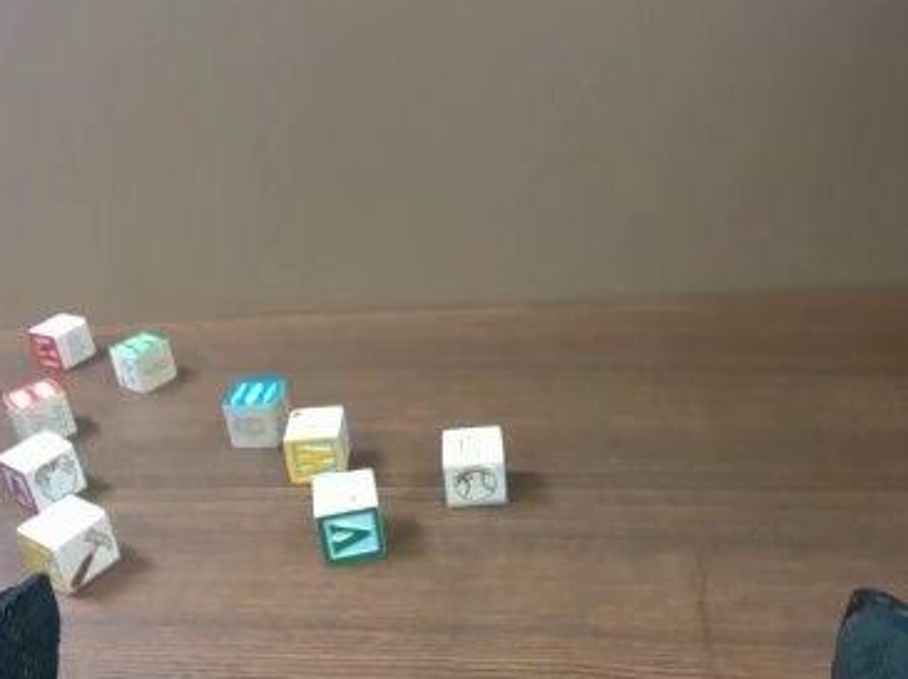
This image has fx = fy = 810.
The straight-line distance between the gripper tips and the green-faced cube at (347, 516) is 28.3 cm.
Measured sideways from the fingers, the position of the small wooden cube at (65, 535) is 17.7 cm to the left.
